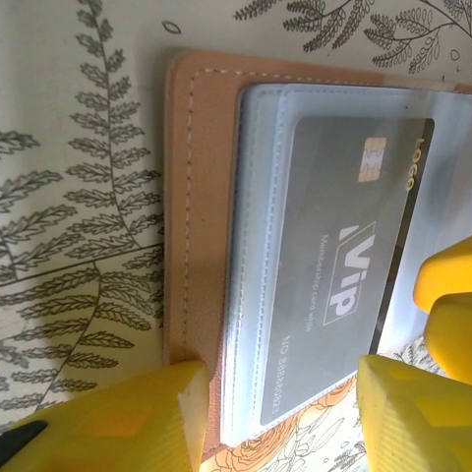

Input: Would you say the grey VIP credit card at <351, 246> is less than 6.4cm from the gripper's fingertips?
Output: yes
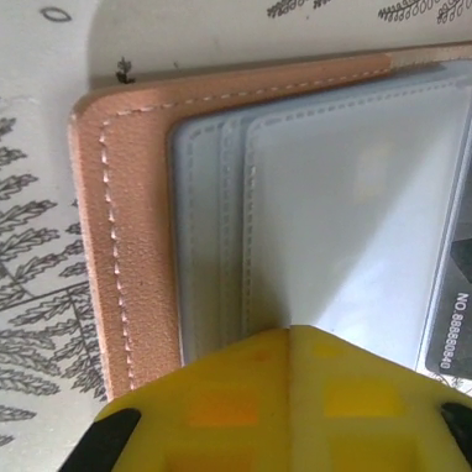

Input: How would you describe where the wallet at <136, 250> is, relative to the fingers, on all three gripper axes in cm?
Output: It needs 2.3cm to the left, 3.1cm up and 1.1cm back.
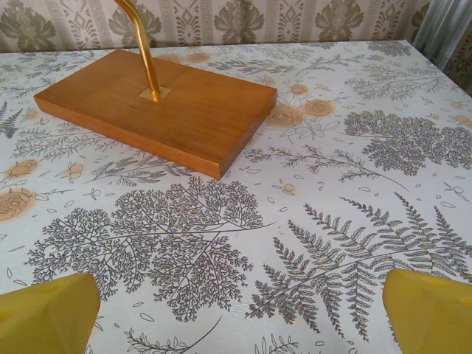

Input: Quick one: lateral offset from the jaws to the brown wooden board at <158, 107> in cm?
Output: Something like 7.3cm to the left.
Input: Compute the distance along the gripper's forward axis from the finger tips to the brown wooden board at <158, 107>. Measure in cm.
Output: Still 20.0cm.
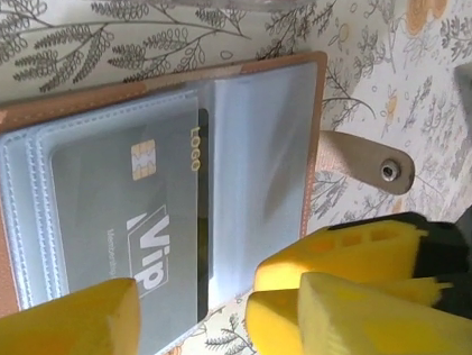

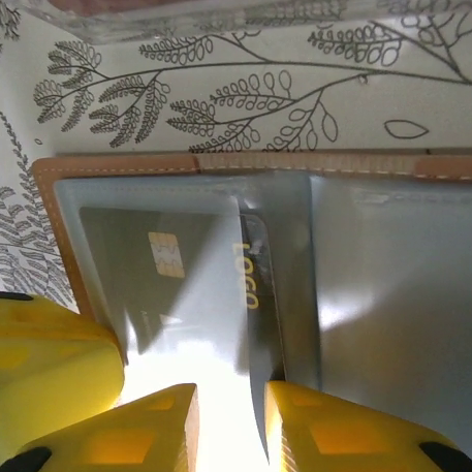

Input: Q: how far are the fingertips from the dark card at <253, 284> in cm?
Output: About 2.8cm.
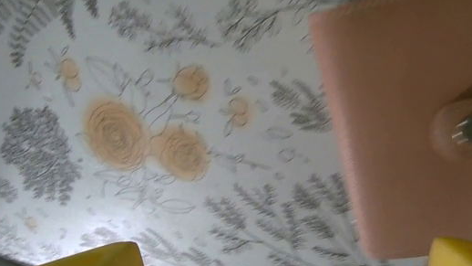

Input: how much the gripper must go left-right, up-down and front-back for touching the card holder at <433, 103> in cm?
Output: Go 5.3cm to the right, 2.4cm up and 4.6cm forward.
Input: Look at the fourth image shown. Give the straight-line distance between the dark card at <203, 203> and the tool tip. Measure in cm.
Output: 6.1cm in a straight line.
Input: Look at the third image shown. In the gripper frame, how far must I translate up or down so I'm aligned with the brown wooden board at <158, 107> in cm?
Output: You need 1.7cm up.
